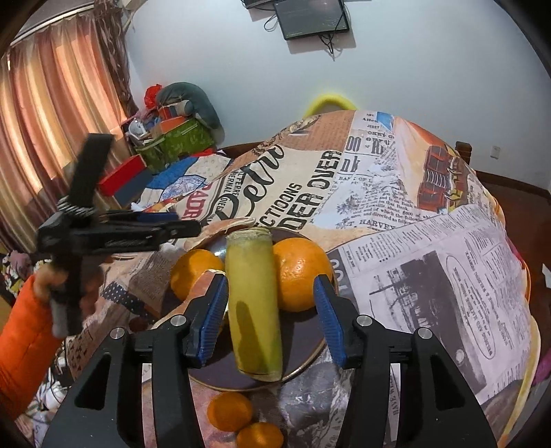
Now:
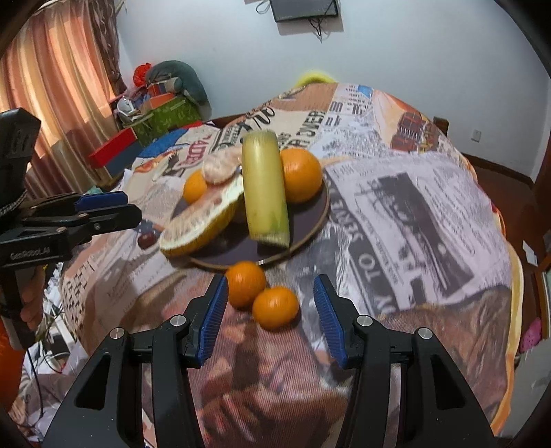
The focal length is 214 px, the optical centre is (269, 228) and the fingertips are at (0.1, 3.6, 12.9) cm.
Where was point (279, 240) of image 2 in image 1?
[268, 379]
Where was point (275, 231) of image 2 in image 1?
[263, 371]
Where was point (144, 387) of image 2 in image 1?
out of view
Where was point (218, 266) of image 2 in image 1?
[208, 385]
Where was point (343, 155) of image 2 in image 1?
[362, 225]
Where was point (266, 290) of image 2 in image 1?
[253, 426]
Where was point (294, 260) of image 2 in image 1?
[287, 385]
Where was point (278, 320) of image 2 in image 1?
out of view
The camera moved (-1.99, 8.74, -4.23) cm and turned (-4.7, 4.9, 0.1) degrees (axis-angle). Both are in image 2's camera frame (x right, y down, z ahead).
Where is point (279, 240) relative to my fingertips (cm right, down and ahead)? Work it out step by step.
In image 1: (268, 379)
Lens distortion: too large to triangulate
Depth: about 17.7 cm
Right of the camera = (x - centre x) * depth / focal length = (279 - 269) * 17.7 / 214 = 0.8 cm
Down from the camera = (y - centre y) * depth / focal length = (240 - 228) * 17.7 / 214 = 1.0 cm
Offset = (right, down, depth) - fingertips = (0.8, 1.0, 17.7) - (0.1, 3.6, 12.9) = (0.7, -2.6, 4.8) cm
Between the fingers? no
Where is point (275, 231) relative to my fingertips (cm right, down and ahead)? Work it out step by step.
In image 1: (263, 371)
Lens distortion: too large to triangulate
Depth: about 17.7 cm
Right of the camera = (x - centre x) * depth / focal length = (275 - 269) * 17.7 / 214 = 0.5 cm
Down from the camera = (y - centre y) * depth / focal length = (231 - 228) * 17.7 / 214 = 0.2 cm
Offset = (right, down, depth) - fingertips = (0.5, 0.2, 17.7) - (0.1, 3.6, 12.9) = (0.4, -3.4, 4.8) cm
Between the fingers? no
